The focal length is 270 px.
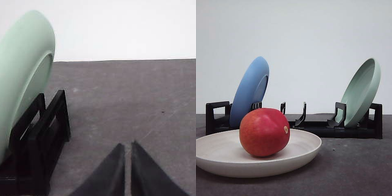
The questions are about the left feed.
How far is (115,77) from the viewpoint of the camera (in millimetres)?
620

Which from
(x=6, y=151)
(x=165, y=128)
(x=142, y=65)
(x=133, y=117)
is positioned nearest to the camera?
(x=6, y=151)

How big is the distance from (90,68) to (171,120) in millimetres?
306

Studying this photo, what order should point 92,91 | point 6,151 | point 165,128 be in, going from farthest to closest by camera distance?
point 92,91
point 165,128
point 6,151

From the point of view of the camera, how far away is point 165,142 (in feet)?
1.26

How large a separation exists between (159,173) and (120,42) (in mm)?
646

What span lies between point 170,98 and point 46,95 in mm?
245

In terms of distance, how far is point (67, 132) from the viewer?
1.338 feet

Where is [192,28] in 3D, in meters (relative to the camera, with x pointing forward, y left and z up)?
(0.676, -0.242, 0.179)

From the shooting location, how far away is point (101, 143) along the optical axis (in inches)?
15.63

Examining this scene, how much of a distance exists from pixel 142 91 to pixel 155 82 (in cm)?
5.7

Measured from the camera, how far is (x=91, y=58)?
2.440ft

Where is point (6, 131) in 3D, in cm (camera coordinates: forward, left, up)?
(27.6, 8.6, -3.2)

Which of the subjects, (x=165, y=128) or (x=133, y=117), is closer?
(x=165, y=128)

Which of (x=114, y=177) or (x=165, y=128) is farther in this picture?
(x=165, y=128)

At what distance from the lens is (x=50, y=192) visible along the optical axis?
323 millimetres

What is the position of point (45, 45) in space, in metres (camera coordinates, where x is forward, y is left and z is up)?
(0.303, 0.056, 0.057)

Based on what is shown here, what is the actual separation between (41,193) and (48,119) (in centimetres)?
8.0

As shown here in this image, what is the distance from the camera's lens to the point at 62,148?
395 mm

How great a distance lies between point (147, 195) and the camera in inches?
3.17

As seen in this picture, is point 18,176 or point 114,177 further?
point 18,176

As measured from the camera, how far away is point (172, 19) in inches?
26.52

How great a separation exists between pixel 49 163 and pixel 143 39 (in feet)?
1.53
